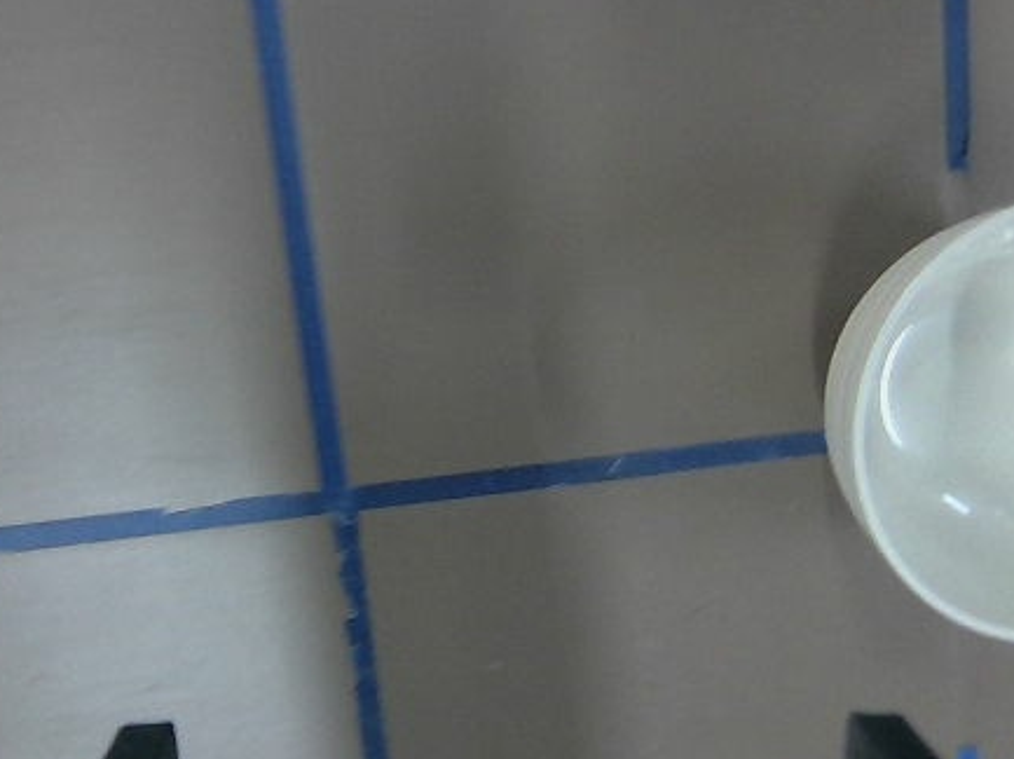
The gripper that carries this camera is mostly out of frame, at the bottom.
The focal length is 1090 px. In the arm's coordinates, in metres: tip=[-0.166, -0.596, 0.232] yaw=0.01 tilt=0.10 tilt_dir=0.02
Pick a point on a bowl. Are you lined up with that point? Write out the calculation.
Bowl: pixel (994, 387)
Where the gripper would land: (394, 437)
Error right in the image ≈ 0.227 m
Error up in the image ≈ 0.012 m
Image right, in the arm's axes = (cos(yaw), sin(yaw)) = (cos(0.01), sin(0.01)) = (1.000, 0.010)
Image up, in the arm's axes = (-sin(yaw), cos(yaw)) = (-0.010, 1.000)
Move = error right × image right + error up × image up = 0.227 × (1.000, 0.010) + 0.012 × (-0.010, 1.000) = (0.227, 0.014) m
New position = tip + move = (-0.166, -0.596) + (0.227, 0.014) = (0.061, -0.582) m
Distance to move = √(0.227² + 0.014²) = 0.227 m
Lined up (within 0.02 m)? 0.227 ≥ 0.02, so no
